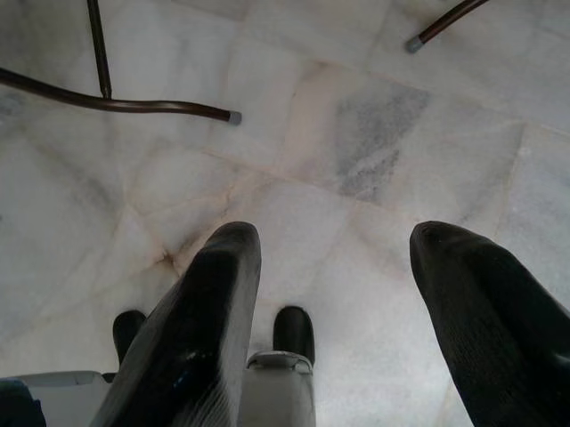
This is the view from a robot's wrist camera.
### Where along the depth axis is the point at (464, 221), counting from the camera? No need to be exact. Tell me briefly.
Estimated at 67cm.

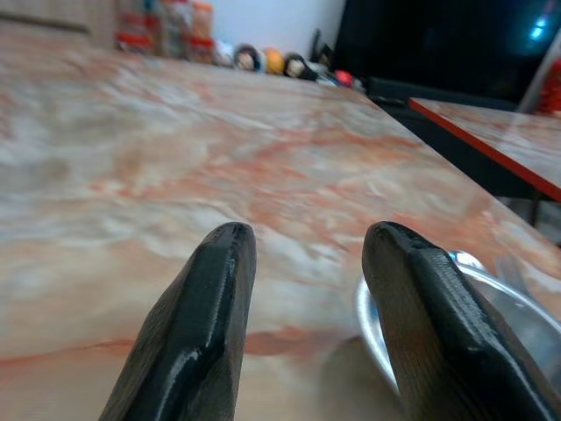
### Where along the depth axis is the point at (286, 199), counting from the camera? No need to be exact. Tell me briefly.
Estimated at 36cm.

